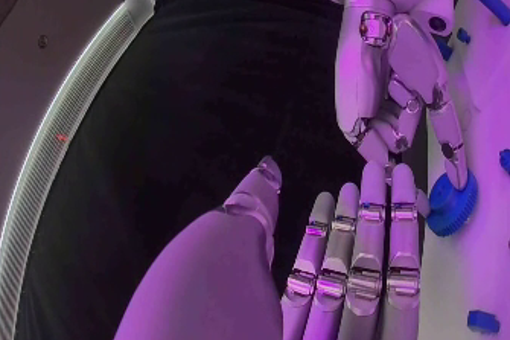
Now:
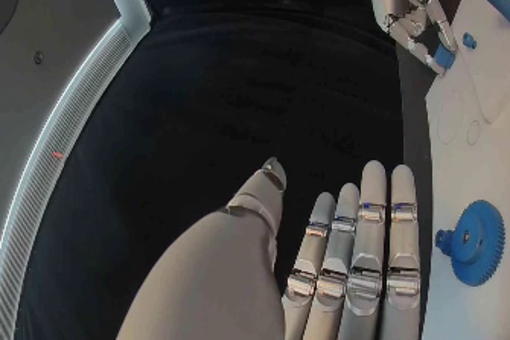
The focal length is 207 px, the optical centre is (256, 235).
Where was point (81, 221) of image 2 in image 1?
[84, 203]
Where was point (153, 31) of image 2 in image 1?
[157, 15]
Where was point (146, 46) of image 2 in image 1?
[151, 30]
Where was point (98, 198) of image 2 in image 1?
[101, 180]
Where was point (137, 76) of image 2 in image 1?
[141, 60]
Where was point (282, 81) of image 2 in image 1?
[286, 69]
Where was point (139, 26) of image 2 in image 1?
[143, 10]
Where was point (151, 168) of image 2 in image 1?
[155, 151]
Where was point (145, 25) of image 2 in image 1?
[149, 9]
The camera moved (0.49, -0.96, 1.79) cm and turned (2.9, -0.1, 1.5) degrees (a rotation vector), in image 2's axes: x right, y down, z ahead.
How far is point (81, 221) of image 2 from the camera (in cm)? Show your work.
In image 1: (84, 203)
Lens distortion: too large to triangulate
Estimated depth ~ 71.8 cm
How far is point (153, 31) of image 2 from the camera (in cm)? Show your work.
In image 1: (157, 15)
Lens distortion: too large to triangulate
Estimated depth ~ 109.1 cm
